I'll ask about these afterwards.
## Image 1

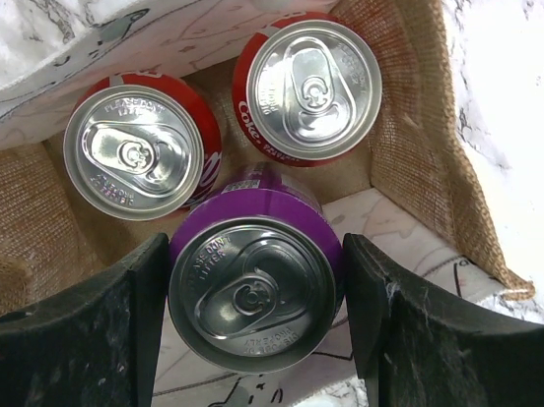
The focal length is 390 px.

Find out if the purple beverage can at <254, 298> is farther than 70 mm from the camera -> Yep.
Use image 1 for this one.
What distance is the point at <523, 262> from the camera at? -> Approximately 311 mm.
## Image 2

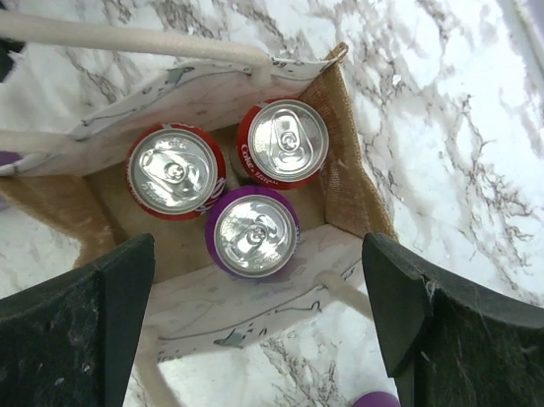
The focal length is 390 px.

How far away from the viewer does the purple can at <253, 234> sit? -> Approximately 253 mm.
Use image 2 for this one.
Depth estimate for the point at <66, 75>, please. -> Approximately 335 mm.
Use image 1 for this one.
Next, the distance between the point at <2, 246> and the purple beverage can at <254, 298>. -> Approximately 106 mm.
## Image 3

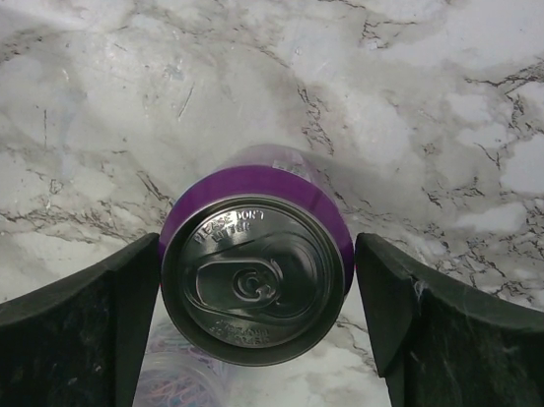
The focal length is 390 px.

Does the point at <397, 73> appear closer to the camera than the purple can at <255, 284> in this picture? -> Nope.
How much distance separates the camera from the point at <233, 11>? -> Approximately 203 mm.
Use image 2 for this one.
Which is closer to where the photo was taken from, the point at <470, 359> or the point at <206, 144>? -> The point at <470, 359>.
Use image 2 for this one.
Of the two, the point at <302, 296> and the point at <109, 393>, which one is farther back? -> The point at <302, 296>.
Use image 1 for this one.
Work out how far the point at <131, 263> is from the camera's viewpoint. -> Approximately 111 mm.
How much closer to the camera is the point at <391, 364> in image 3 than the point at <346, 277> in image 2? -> 132 mm.
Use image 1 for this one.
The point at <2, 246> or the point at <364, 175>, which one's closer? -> The point at <2, 246>.
